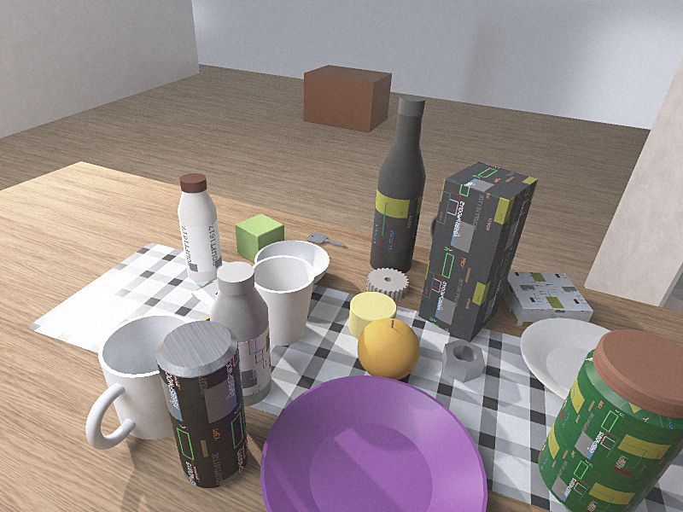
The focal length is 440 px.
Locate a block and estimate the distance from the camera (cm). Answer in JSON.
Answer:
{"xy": [257, 235], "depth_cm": 59.3}

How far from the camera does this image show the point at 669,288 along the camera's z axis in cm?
132.8

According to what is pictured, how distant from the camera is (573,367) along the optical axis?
477 mm

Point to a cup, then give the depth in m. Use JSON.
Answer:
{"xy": [285, 303], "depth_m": 0.445}

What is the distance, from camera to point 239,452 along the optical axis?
1.130ft

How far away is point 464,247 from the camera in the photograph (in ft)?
1.507

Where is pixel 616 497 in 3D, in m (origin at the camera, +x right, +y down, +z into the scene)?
(0.198, 0.173, 0.317)

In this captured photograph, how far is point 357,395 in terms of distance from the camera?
0.415 metres

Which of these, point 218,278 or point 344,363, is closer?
point 218,278

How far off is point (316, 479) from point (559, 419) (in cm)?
19.8

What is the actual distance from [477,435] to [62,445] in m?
0.361

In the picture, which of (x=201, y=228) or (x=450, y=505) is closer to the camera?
(x=450, y=505)

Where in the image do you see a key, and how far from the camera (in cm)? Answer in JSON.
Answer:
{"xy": [322, 239], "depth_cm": 68.0}

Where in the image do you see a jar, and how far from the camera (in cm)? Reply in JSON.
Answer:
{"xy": [616, 424], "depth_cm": 29.1}

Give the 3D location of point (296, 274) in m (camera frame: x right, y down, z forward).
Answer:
(-0.050, 0.021, 0.496)

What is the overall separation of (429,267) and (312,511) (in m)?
0.274

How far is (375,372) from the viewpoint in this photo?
43.0 cm

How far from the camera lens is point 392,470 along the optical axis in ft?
1.201

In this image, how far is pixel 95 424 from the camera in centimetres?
32.8

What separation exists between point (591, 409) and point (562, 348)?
21.0cm

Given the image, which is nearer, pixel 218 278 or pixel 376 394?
pixel 218 278
